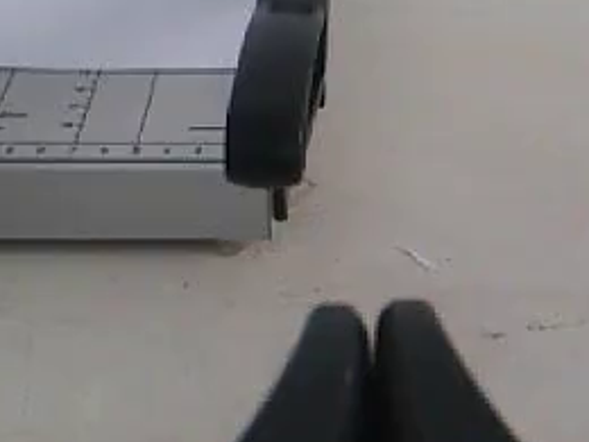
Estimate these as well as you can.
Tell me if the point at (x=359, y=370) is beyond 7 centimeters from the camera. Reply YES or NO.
YES
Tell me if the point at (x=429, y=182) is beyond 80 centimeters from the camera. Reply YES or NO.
NO
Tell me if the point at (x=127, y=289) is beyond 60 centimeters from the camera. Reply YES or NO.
NO
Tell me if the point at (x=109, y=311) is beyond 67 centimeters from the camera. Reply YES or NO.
NO
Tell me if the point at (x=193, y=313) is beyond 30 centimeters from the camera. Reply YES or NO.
YES
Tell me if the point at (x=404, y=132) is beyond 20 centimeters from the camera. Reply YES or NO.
YES
